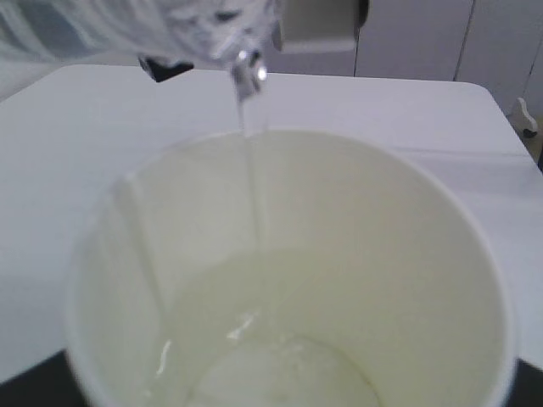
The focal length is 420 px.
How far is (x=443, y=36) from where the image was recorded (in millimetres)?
1645

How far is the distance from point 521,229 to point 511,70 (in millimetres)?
1693

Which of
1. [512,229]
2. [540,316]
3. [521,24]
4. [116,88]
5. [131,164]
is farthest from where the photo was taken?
[521,24]

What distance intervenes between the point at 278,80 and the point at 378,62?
1.232 meters

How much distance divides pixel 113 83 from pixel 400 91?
40.1cm

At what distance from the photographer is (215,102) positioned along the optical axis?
54.1cm

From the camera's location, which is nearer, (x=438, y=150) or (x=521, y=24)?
(x=438, y=150)

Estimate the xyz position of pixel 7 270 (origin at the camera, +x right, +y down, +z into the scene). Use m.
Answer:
(-0.187, 0.057, 0.298)

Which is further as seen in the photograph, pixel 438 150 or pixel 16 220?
pixel 438 150

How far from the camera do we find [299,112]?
51.4cm

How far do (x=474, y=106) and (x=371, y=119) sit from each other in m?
0.142

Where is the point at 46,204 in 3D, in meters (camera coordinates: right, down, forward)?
(-0.193, 0.013, 0.361)

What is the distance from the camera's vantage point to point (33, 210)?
35.5 cm

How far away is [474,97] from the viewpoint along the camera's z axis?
0.550m

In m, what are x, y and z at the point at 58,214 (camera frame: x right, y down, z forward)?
(-0.178, 0.020, 0.350)

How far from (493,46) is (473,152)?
1510 mm

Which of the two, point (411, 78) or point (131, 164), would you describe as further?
point (411, 78)

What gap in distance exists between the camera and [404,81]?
596mm

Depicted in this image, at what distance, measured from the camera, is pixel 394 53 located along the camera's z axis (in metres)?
1.686

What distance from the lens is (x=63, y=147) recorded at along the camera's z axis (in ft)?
1.453

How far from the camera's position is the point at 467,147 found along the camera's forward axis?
44.2 cm

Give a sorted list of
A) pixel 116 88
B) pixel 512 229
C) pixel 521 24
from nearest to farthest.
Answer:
1. pixel 512 229
2. pixel 116 88
3. pixel 521 24

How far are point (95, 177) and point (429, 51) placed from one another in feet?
5.264
